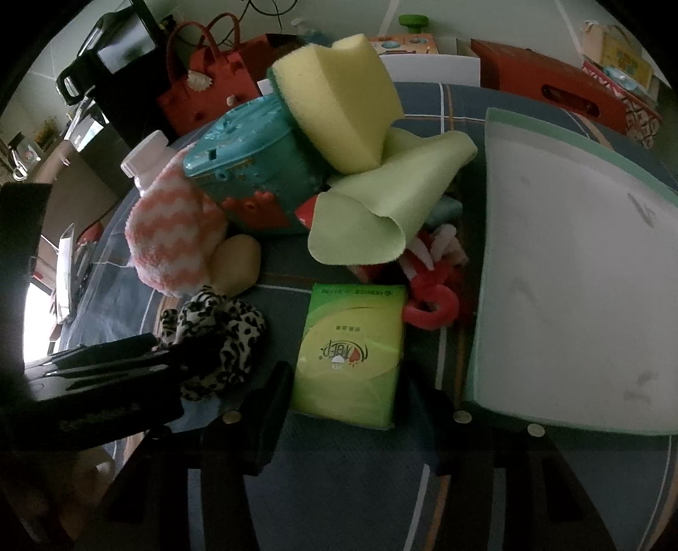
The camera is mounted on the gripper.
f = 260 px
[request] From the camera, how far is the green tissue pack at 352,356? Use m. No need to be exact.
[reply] Looks like 0.10 m.
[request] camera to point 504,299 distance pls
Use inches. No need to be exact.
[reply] Maybe 4 in.
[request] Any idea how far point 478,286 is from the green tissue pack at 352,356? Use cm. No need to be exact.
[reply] It comes to 7 cm.
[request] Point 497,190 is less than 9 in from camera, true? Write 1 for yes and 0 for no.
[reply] 1
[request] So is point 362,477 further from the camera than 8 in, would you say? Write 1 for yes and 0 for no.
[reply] 0
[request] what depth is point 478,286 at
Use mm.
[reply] 115 mm.
